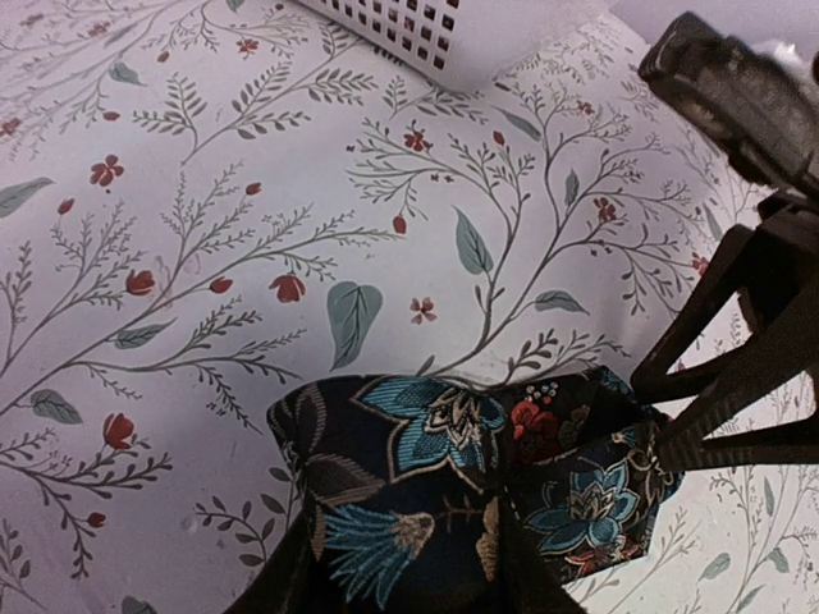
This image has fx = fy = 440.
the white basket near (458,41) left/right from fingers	Right 2 cm.
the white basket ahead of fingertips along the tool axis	15 cm.
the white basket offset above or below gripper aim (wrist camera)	Up 12 cm.
